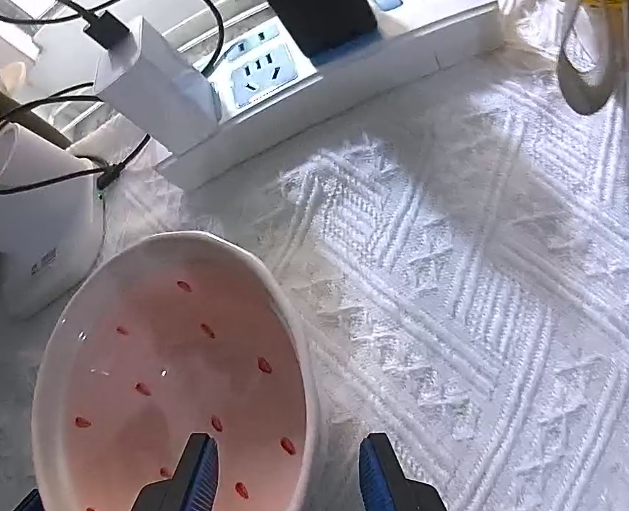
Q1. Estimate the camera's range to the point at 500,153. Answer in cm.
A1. 16.6

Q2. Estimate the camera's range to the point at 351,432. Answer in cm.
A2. 14.8

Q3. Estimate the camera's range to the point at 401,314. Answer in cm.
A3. 15.7

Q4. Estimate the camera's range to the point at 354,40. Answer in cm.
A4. 18.7

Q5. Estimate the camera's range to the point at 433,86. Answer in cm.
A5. 19.1

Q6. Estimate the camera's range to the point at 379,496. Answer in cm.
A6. 8.8

